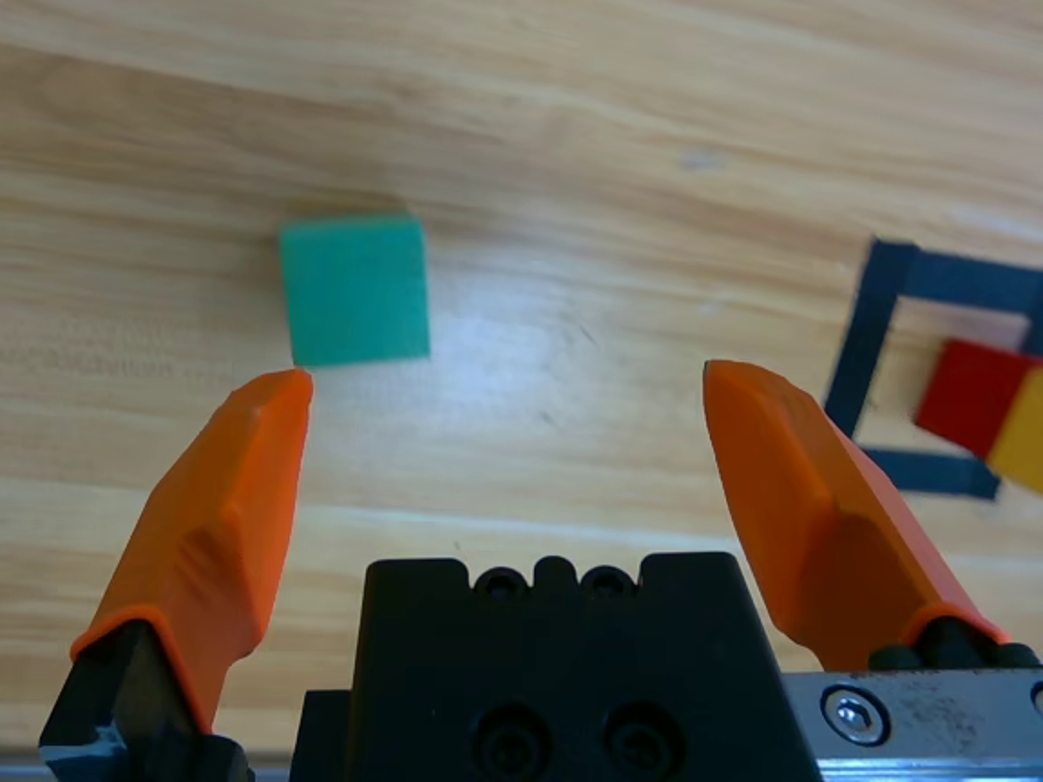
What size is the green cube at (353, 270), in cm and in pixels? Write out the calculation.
True size ≈ 4.0 cm
Edge pixels: (349, 220), (361, 360)
Size in pixels = √((361 - 349)² + (360 - 220)²) = 141 px
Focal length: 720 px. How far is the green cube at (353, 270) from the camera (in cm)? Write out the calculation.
Distance = focal length · true size / size in pixels = 720 · 4.0 / 141 = 20.4 cm
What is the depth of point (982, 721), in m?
0.068
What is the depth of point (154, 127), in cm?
21.9
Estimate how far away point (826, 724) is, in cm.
6.9
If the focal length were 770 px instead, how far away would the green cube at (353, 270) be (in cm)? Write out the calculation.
Distance = focal length · true size / size in pixels = 770 · 4.0 / 141 = 21.8 cm
